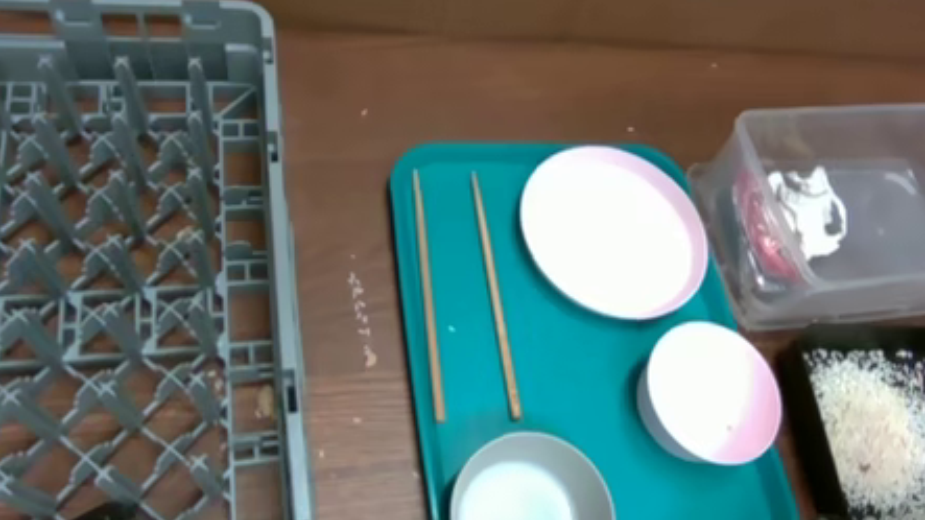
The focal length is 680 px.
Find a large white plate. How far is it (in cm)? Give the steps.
Position in the image: (610, 224)
Endpoints: (530, 177), (695, 287)
Span in the image = √((695 − 530)² + (287 − 177)²) = 198 px
True span ≈ 18.4 cm
Distance = focal length × true span / span in the image = 680 × 18.4 / 198 = 63.2 cm
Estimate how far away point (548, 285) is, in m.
0.613
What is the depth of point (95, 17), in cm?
53.0
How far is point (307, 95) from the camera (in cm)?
65.3
